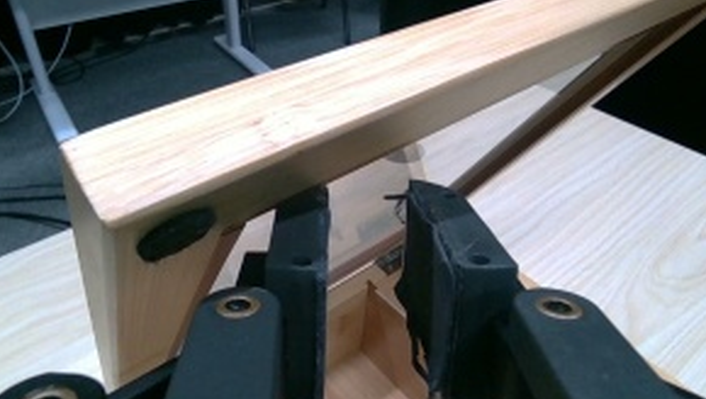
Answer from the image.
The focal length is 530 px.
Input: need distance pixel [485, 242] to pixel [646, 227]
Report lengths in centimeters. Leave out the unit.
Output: 47.4
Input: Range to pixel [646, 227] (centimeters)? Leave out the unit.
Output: 49.0
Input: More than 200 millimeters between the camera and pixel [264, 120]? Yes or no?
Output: No
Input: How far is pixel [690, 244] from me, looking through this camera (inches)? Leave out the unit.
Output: 18.7
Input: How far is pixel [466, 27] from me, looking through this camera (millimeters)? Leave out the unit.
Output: 112
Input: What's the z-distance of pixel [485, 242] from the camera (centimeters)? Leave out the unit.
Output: 8.3
